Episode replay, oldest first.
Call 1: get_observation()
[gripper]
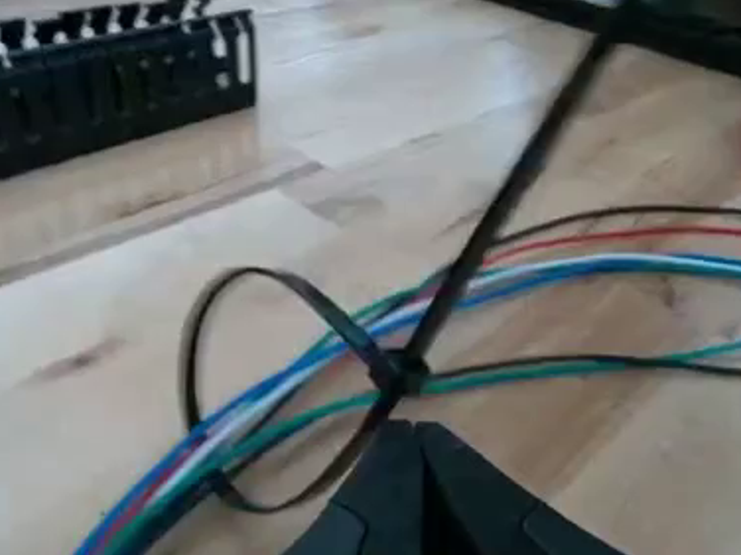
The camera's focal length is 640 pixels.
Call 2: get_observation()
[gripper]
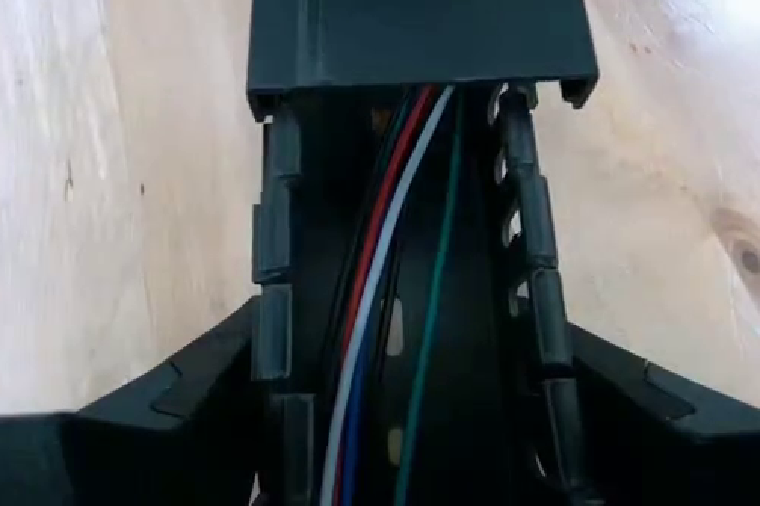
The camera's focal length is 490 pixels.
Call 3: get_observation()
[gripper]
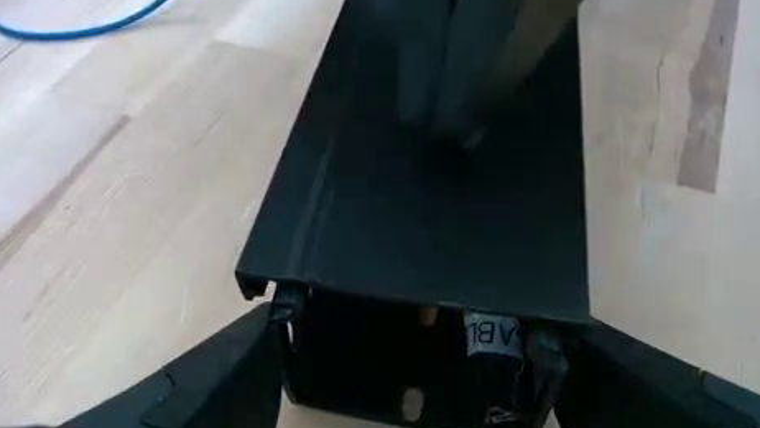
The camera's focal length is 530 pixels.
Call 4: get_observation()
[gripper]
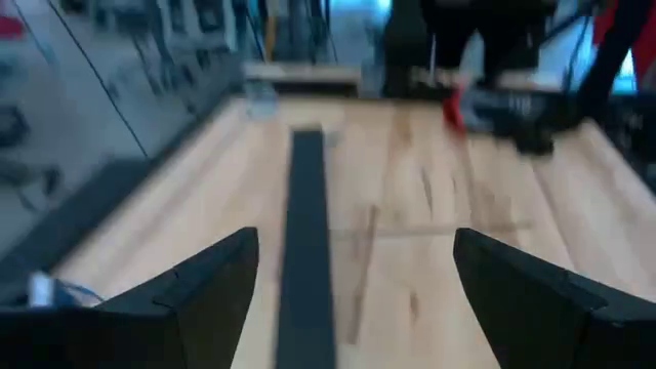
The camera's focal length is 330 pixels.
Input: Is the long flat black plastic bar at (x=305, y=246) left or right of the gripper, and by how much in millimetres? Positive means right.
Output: -37
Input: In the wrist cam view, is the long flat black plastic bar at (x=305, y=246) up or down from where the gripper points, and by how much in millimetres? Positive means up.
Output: -124
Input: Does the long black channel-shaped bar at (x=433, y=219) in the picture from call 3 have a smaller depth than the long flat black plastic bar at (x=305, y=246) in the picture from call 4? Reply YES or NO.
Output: YES.
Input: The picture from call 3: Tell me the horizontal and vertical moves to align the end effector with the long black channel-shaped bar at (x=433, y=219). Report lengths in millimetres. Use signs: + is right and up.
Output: (1, 27)
